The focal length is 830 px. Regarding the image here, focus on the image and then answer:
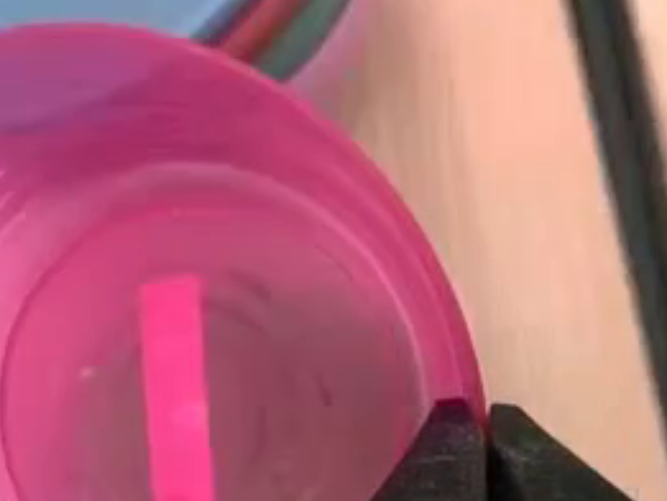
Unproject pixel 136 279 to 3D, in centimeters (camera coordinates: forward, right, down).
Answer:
(15.1, -3.5, 0.5)

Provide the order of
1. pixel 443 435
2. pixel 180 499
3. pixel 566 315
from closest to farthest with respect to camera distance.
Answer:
1. pixel 443 435
2. pixel 180 499
3. pixel 566 315

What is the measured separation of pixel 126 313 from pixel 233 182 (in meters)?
0.03

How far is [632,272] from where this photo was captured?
267 mm

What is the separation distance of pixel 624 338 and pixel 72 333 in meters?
0.18

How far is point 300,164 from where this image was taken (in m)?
0.14

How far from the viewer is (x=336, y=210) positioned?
14.2 centimetres

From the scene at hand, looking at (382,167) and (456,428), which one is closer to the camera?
(456,428)

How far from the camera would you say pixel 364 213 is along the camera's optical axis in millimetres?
138

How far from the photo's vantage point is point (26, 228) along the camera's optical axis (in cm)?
15.2

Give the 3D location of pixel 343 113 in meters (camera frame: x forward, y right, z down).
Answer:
(0.291, 0.004, -0.047)

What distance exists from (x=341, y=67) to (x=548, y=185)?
8.3 centimetres

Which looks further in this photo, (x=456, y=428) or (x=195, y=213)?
(x=195, y=213)

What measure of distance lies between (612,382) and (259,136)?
0.544 ft

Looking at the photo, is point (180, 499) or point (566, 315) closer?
point (180, 499)

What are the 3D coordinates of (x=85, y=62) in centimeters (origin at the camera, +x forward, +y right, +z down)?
(13.3, -3.8, -2.9)

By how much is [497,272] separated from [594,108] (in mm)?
67

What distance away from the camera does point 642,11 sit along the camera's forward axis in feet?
1.02

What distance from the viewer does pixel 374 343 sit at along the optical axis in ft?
0.46

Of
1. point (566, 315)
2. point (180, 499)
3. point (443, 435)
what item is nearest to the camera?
point (443, 435)

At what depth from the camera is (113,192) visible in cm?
15.1

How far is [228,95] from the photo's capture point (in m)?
0.13

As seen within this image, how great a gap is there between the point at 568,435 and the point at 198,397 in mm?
151
